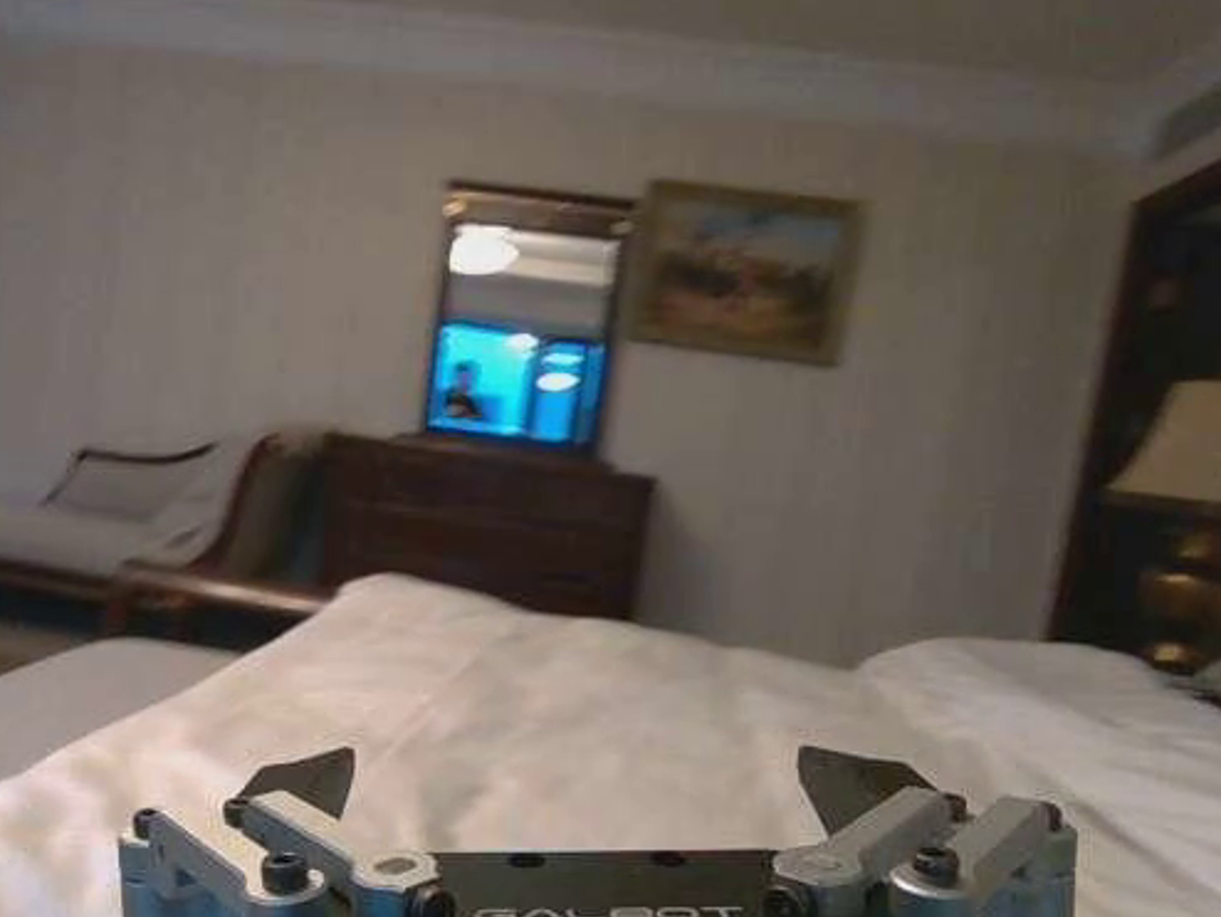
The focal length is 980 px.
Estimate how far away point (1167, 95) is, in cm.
323.6
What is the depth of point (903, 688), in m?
1.668
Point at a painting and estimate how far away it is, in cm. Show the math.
Position in the image: (737, 270)
Edges: (633, 256), (848, 284)
Size in the image = √((848 - 633)² + (284 - 256)²) = 217 px
Actual size ≈ 79.2 cm
Distance from the camera = focal length · actual size / size in the image = 980 · 79.2 / 217 = 357.7 cm
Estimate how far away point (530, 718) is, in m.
1.126
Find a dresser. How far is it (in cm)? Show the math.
Position in the image: (535, 530)
Edges: (321, 503), (642, 543)
Size in the image = √((642 - 321)² + (543 - 503)²) = 323 px
Actual size ≈ 110.0 cm
Distance from the camera = focal length · actual size / size in the image = 980 · 110.0 / 323 = 333.7 cm
